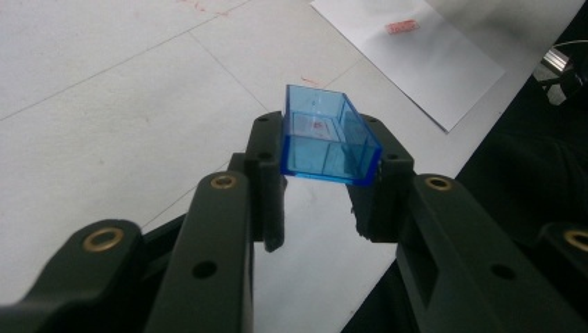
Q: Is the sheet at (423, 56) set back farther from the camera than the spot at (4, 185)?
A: Yep.
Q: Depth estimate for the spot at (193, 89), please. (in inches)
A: I'd estimate 7.5 in.
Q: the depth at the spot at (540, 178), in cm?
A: 22.0 cm or so.
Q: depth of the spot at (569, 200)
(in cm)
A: Roughly 21.3 cm from the viewpoint.
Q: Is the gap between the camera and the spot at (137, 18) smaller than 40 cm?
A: Yep.
